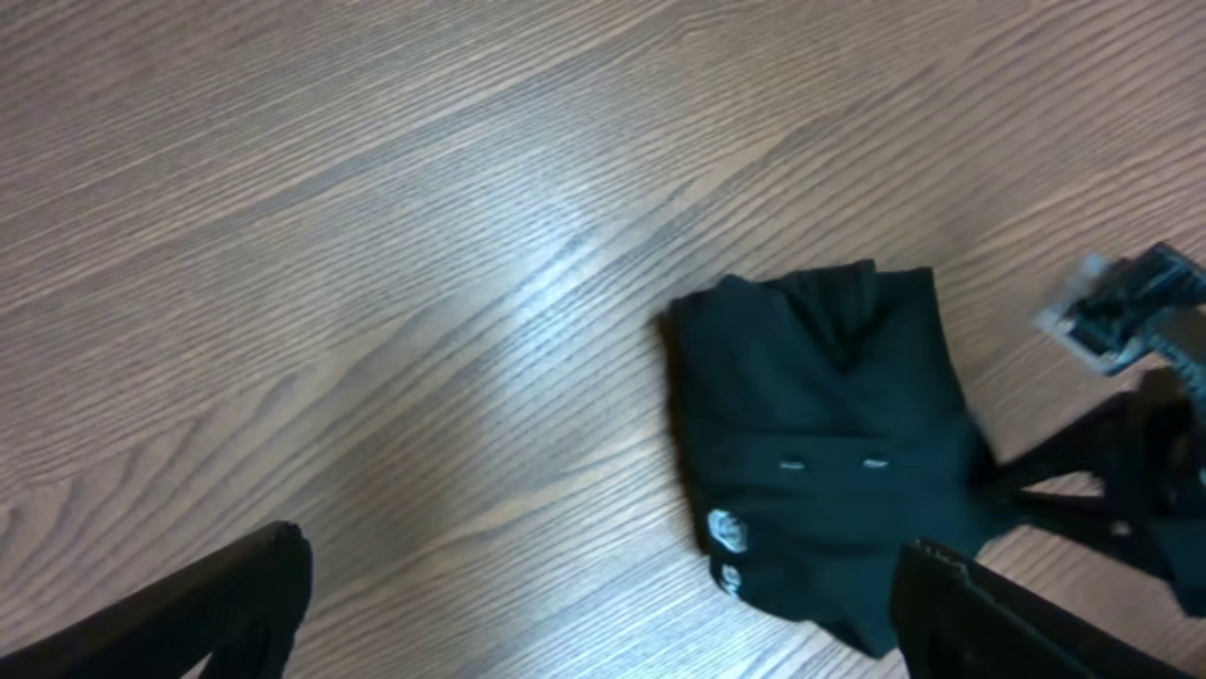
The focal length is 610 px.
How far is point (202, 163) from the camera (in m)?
0.33
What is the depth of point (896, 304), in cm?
37.0
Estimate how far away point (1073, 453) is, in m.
0.26
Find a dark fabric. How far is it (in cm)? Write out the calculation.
Pixel: (835, 449)
Edges: (690, 495), (975, 423)
Size in the image = √((975 − 690)² + (495 − 423)²) = 294 px
True size ≈ 17.4 cm
Distance = focal length × true size / size in the image = 610 × 17.4 / 294 = 36.1 cm
